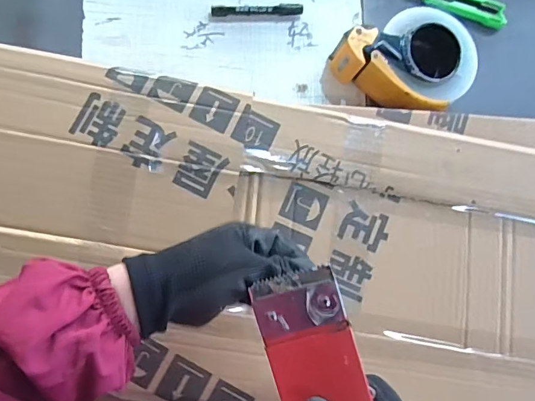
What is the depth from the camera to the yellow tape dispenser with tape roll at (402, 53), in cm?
59.1
